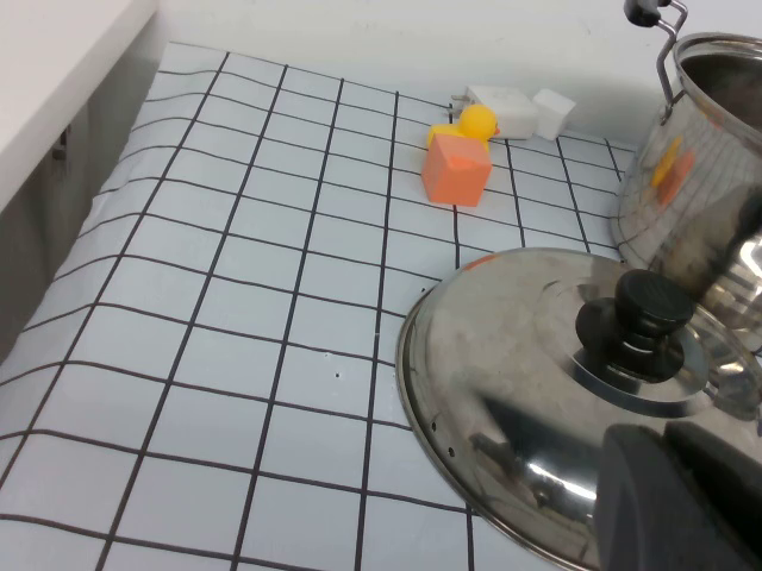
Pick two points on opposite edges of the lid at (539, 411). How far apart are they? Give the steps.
True size: about 14.6 cm
Edge pixels: (445, 475), (696, 307)
Size in pixels = sqrt((696 - 445)^2 + (475 - 307)^2) = 302 px
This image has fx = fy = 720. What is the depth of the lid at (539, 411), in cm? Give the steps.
Depth = focal length * true size / size in pixels = 720 * 14.6 / 302 = 34.8 cm
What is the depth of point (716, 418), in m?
0.345
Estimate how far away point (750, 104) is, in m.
0.575
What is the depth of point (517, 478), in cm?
31.7
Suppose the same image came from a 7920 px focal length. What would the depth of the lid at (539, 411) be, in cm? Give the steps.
Depth = focal length * true size / size in pixels = 7920 * 14.6 / 302 = 382.9 cm
